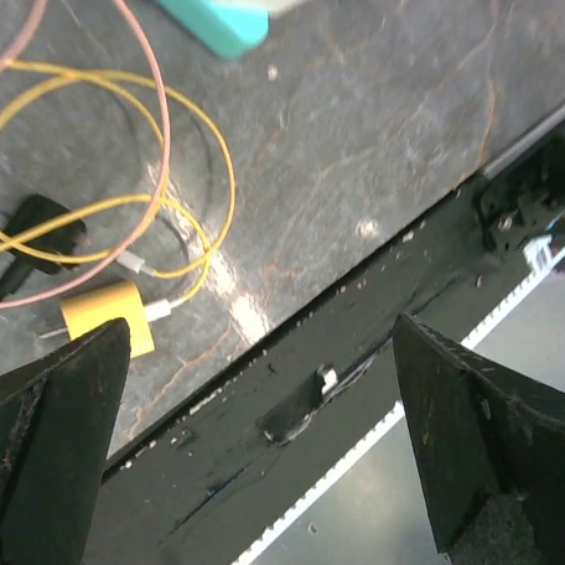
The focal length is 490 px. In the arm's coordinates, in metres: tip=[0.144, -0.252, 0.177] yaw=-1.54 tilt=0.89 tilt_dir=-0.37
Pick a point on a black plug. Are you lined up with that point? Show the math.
Black plug: at (37, 208)
Where the gripper would land if lowered vertically: (147, 280)
Gap right in the picture ≈ -0.061 m
Gap up in the picture ≈ 0.043 m
Picture right, in the arm's axes = (cos(yaw), sin(yaw)) = (cos(-1.54), sin(-1.54)) = (0.031, -1.000)
Picture up, in the arm's axes = (-sin(yaw), cos(yaw)) = (1.000, 0.031)
Move = gap right · picture right + gap up · picture up = -0.061 · (0.031, -1.000) + 0.043 · (1.000, 0.031) = (0.041, 0.062) m
Goal = tip + move = (0.144, -0.252) + (0.041, 0.062) = (0.185, -0.190) m
Distance to move = √(0.041² + 0.062²) = 0.074 m
Lined up (within 0.02 m)? 0.074 ≥ 0.02, so no
